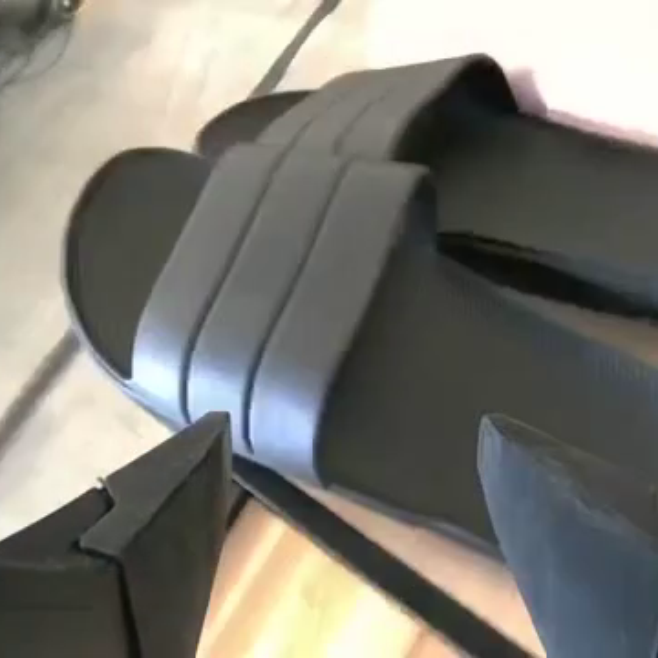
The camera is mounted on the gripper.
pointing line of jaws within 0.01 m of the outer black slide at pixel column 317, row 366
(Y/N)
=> N.
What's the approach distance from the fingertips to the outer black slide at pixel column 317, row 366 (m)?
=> 0.085 m.
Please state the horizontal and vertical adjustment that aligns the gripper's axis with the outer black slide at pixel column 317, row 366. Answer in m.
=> Left: 0.006 m; down: 0.022 m.
